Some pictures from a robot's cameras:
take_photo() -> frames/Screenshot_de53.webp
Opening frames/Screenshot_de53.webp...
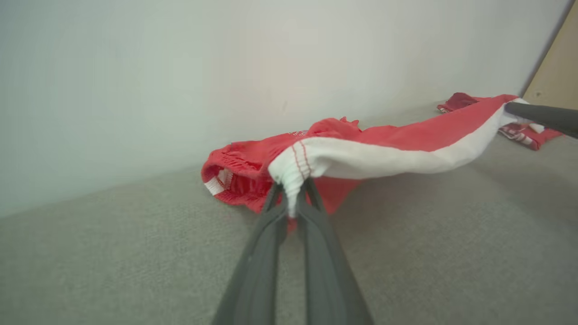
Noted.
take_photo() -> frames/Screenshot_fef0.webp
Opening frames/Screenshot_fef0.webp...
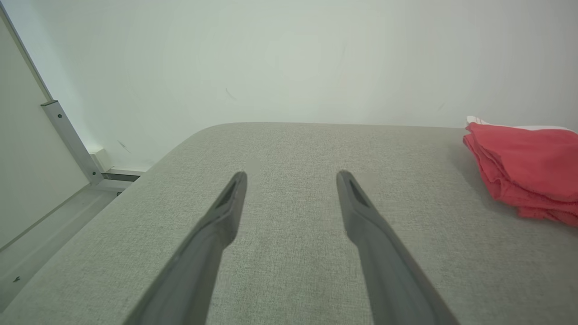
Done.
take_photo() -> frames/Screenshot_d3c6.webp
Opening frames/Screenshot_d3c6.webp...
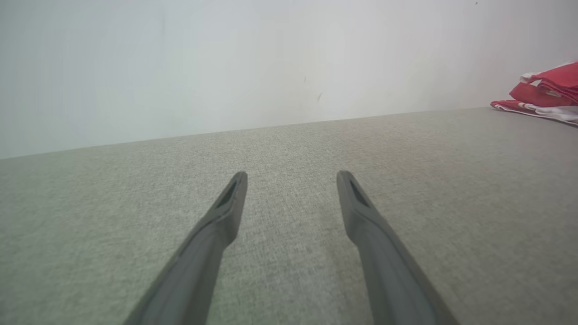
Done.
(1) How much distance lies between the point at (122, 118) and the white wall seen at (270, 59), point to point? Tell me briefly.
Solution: I get 29.3 cm.
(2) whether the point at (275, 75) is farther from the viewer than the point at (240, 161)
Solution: Yes.
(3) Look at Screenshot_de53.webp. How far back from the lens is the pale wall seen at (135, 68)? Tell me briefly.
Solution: It's about 33.6 cm away.
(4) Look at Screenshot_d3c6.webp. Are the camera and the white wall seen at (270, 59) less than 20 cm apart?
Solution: No.
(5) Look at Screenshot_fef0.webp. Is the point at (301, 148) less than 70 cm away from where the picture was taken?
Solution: Yes.
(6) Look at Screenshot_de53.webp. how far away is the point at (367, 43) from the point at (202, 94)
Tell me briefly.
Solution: The distance is about 37.8 cm.
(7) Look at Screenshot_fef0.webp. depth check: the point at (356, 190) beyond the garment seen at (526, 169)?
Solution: No.
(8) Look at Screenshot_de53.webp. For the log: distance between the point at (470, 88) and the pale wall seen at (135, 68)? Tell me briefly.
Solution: Straight line: 97.5 cm.
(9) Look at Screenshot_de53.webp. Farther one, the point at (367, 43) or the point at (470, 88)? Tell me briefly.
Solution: The point at (470, 88) is farther.
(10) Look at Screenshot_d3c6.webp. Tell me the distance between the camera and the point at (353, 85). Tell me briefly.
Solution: Approximately 49.9 cm.
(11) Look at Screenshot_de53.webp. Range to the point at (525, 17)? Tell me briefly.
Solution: That's 67.8 cm.
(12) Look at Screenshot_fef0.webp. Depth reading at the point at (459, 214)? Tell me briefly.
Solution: The point at (459, 214) sits about 23.3 cm away.
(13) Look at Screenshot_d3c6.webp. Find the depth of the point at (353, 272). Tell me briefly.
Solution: Somewhere near 10.1 cm.
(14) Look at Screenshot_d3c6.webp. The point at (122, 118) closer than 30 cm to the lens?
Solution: No.
